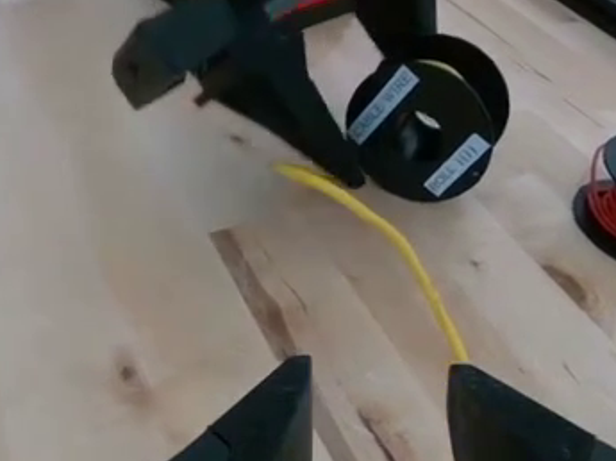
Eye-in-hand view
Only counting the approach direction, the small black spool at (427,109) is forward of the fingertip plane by 16.1 cm.
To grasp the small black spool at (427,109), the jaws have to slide right.
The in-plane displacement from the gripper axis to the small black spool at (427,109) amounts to 3.1 cm right and 3.9 cm up.
